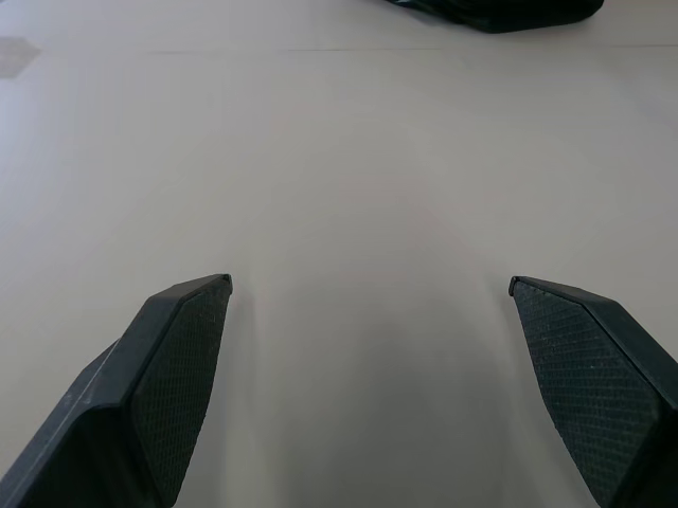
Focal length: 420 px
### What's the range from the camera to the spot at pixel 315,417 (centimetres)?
9.7

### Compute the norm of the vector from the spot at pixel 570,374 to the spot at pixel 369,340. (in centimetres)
4.8

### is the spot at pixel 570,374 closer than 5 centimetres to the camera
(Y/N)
N

